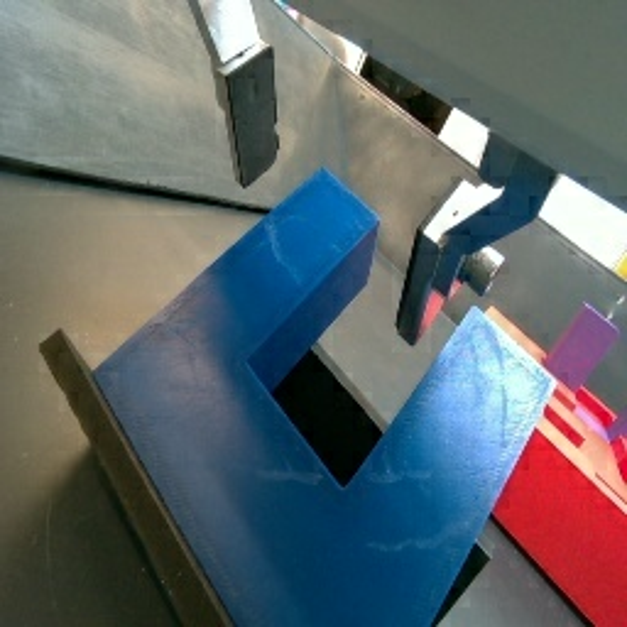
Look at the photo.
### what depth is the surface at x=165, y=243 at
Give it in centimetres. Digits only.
26

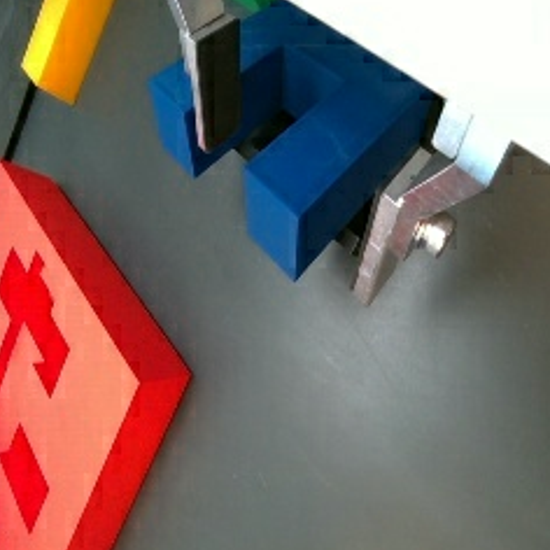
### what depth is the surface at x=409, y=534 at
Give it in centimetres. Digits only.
20

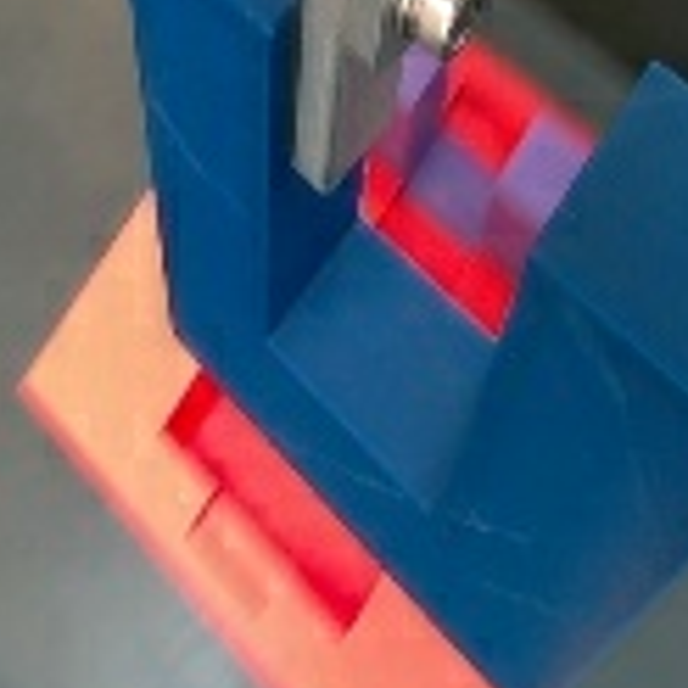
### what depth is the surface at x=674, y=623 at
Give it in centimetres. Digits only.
43

